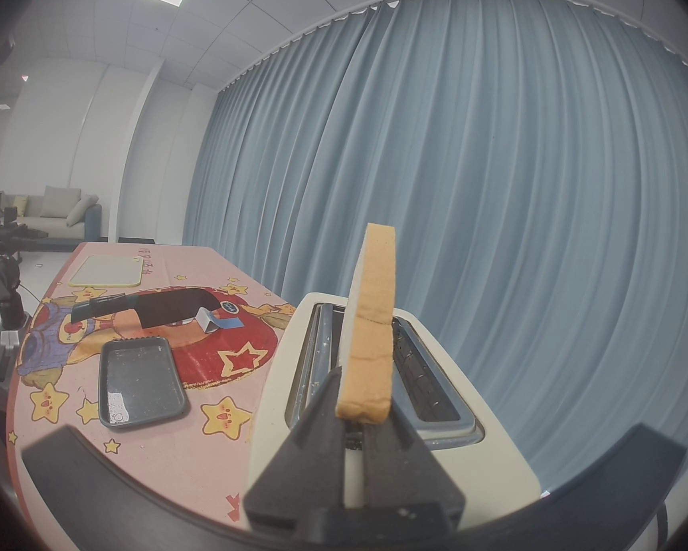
| range to the surface at (342, 232) | 109.0 cm |
| closer: the surface at (222, 376) or the surface at (421, 299) | the surface at (222, 376) |
| the surface at (323, 127) depth from viewpoint | 109.7 cm |
| additional distance the surface at (491, 108) beyond the surface at (319, 298) | 37.1 cm |
| the surface at (283, 133) depth estimate | 132.0 cm |
| direct distance the surface at (342, 232)–the surface at (421, 299) | 53.4 cm |
